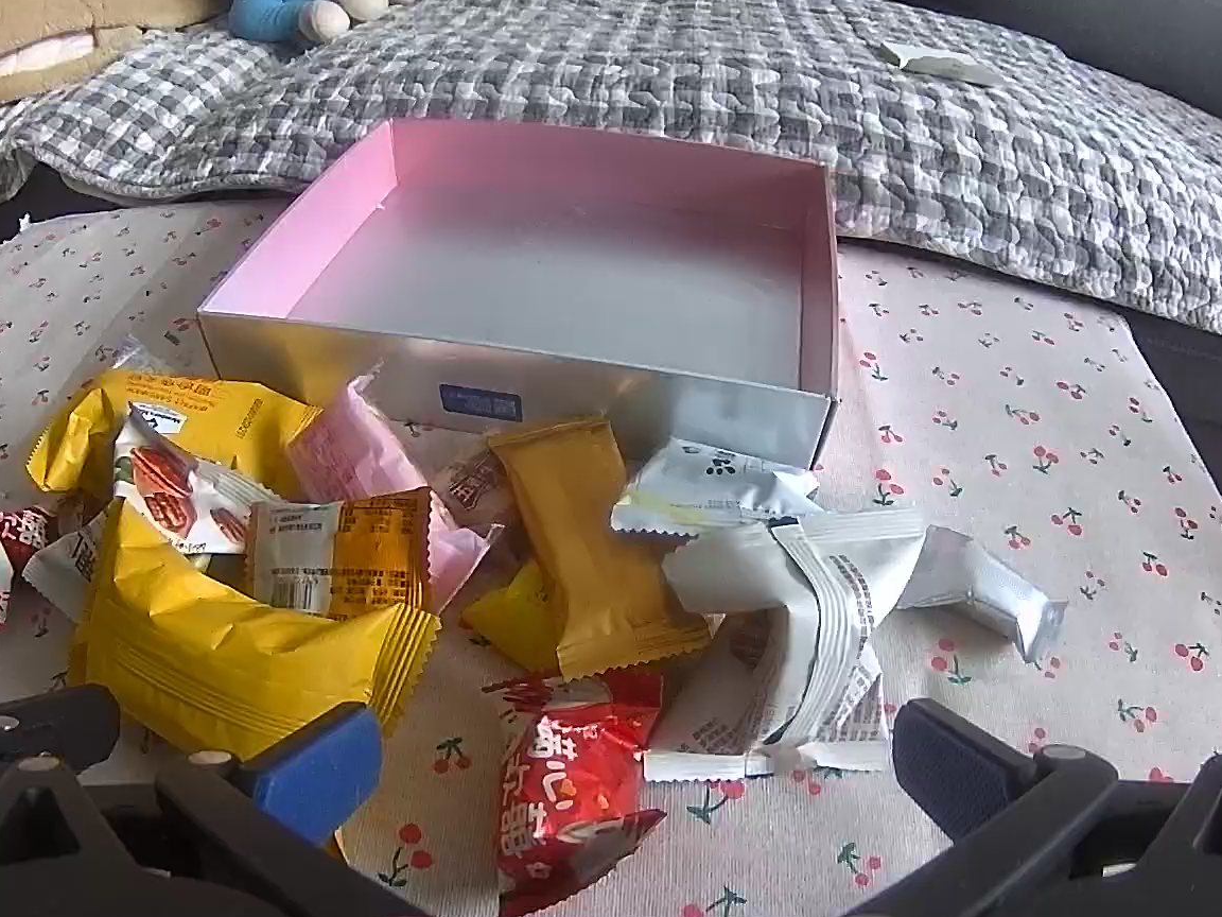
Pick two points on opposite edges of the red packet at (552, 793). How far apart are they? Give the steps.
Physical span ≈ 3.3 cm
Edges: (501, 795), (639, 792)
Span in the image = √((639 − 501)² + (795 − 792)²) = 138 px
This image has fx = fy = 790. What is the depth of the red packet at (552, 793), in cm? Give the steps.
Distance from the camera = focal length × physical span / span in the image = 790 × 3.3 / 138 = 18.9 cm
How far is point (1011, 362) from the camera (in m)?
0.359
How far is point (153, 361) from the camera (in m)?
0.305
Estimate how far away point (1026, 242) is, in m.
0.400
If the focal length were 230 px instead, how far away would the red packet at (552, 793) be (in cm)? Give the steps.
Distance from the camera = focal length × physical span / span in the image = 230 × 3.3 / 138 = 5.5 cm
